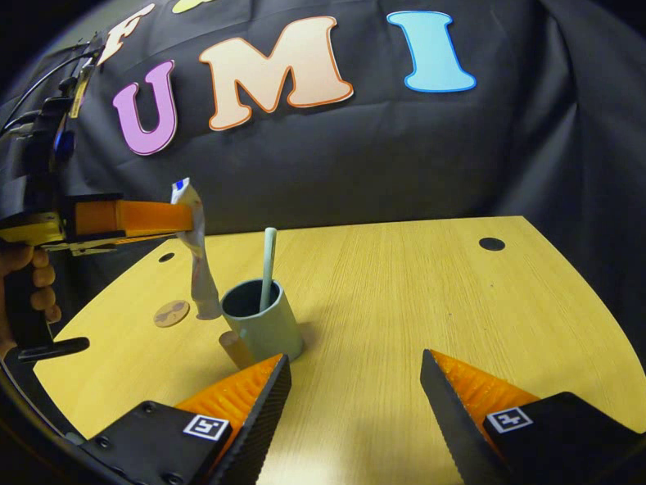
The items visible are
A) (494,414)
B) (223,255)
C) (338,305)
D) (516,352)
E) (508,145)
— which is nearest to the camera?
(494,414)

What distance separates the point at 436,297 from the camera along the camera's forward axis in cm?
35.7

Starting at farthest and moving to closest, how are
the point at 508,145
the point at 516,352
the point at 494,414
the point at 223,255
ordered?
the point at 223,255 → the point at 508,145 → the point at 516,352 → the point at 494,414

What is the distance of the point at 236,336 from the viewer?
25.7 centimetres

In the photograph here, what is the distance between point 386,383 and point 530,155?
65.4 centimetres

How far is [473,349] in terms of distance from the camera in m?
0.253

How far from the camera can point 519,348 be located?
228 mm

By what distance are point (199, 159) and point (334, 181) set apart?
385mm

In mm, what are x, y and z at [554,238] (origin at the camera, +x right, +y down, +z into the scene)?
(648, -17, 526)

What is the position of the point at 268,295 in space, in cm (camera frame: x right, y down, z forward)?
(-6.6, 7.1, 30.4)

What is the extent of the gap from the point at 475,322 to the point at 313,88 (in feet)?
1.987

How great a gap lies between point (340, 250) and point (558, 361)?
18.36 inches

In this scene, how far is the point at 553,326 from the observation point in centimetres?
23.3

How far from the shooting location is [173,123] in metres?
0.566

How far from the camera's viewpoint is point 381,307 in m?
0.367

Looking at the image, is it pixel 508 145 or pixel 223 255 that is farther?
pixel 223 255

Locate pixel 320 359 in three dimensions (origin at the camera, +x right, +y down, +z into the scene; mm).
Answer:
(-7, 164, 298)

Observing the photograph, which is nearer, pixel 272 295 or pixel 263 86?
pixel 272 295

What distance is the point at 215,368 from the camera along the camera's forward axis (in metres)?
0.302

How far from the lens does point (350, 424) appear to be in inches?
8.01

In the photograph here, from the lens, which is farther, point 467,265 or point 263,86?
point 263,86

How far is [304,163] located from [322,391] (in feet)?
1.761

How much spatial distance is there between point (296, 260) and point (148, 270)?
0.473 m
